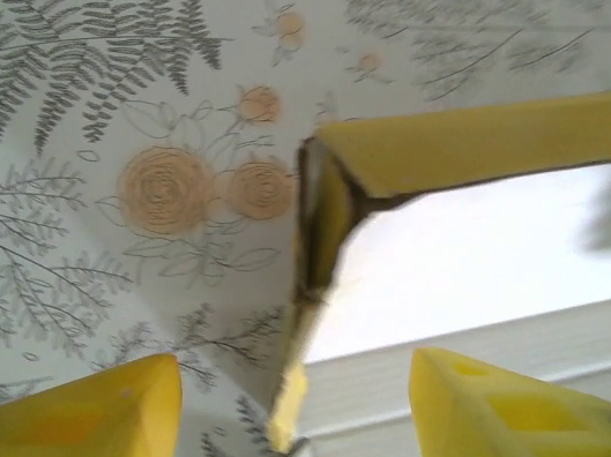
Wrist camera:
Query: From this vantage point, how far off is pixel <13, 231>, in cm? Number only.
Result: 17.9
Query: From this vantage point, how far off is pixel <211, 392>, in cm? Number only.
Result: 18.3
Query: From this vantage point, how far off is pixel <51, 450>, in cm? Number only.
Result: 5.9
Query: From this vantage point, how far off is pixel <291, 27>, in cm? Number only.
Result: 21.2
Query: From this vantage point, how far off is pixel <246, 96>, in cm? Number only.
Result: 20.3
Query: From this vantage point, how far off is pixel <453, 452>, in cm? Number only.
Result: 7.2
